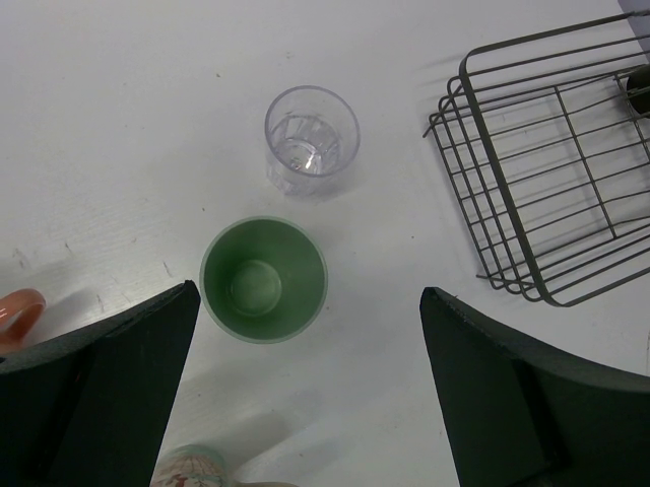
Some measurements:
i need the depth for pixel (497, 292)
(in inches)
I'd say 18.1 inches.
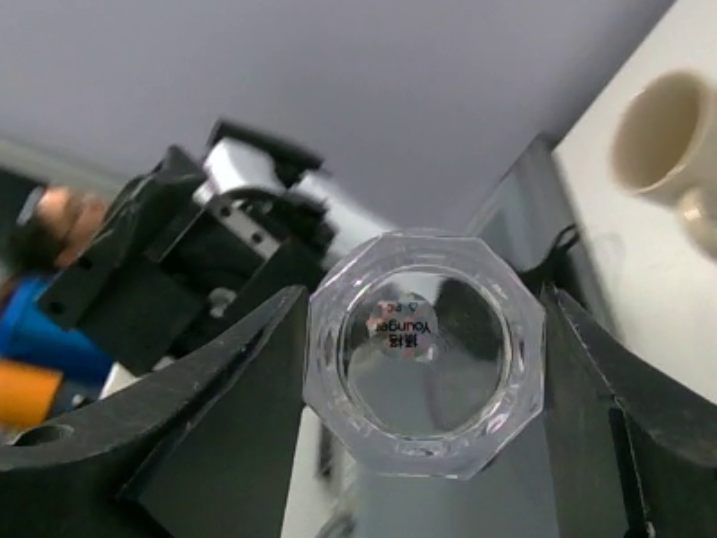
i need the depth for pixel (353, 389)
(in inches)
I'd say 5.6 inches.
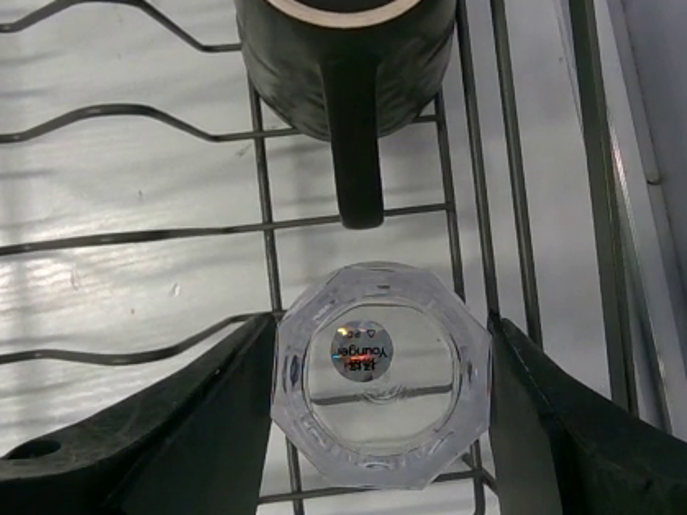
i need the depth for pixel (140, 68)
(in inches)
I'd say 9.7 inches.
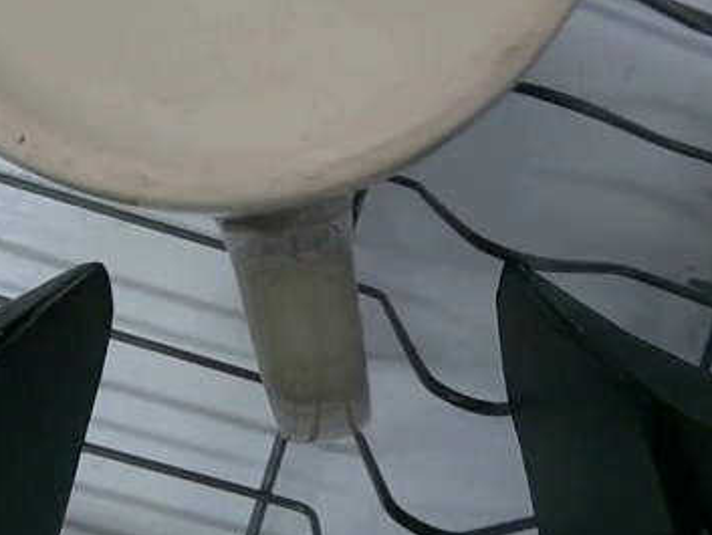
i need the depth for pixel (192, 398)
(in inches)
I'd say 9.1 inches.
